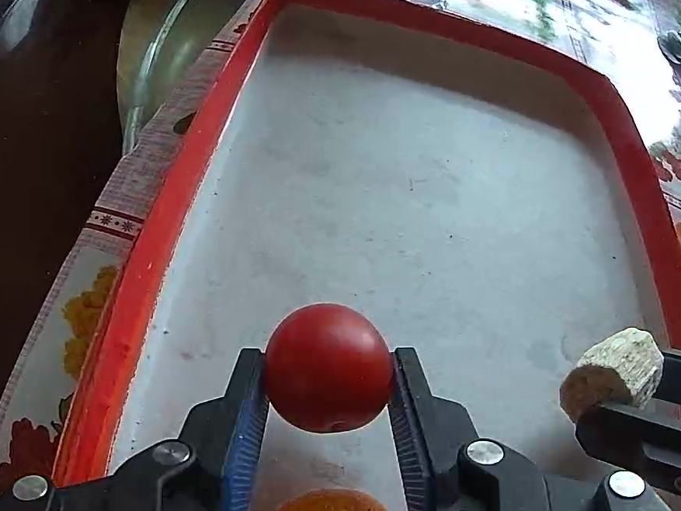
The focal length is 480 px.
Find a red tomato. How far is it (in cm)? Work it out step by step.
Location: (325, 358)
Endpoints: (263, 367), (392, 367)
Span in the image = 392 - 263 = 129 px
Real span ≈ 3.0 cm
Depth = focal length × real span / span in the image = 480 × 3.0 / 129 = 11.2 cm
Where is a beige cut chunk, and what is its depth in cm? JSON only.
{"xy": [623, 368], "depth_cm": 11.6}
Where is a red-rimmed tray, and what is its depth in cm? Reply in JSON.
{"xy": [433, 172], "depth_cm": 20.4}
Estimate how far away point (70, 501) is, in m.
0.065
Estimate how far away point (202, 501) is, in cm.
7.0
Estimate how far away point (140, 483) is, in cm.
6.8
